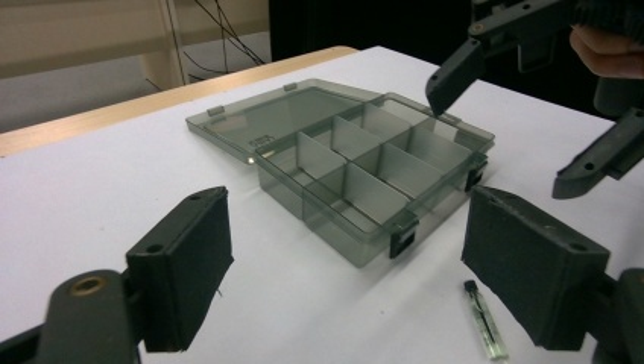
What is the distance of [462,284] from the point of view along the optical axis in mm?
235

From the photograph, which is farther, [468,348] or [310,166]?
[310,166]

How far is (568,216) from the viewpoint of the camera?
0.978 ft

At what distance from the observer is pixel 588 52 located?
0.18 m

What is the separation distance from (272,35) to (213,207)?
1.62m

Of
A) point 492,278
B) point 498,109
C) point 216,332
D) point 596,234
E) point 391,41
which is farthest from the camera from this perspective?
point 391,41

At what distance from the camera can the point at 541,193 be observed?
32.1 centimetres

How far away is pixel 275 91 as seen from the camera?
18.03 inches

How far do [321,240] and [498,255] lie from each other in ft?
0.60

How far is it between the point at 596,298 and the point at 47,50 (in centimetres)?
177.2

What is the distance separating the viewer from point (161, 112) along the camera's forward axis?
407mm

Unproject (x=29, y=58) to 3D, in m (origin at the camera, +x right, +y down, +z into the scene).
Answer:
(-1.142, -0.484, 1.282)

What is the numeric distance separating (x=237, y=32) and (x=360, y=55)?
1.34 m

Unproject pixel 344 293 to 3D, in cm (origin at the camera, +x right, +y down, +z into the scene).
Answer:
(1.6, 7.7, 22.5)

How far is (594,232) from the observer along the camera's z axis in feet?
0.93

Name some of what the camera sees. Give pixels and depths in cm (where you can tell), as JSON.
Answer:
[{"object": "vial", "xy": [485, 322], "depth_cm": 21.2}, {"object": "box", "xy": [365, 170]}]

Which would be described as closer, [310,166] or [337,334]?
[337,334]

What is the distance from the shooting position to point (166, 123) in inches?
15.28
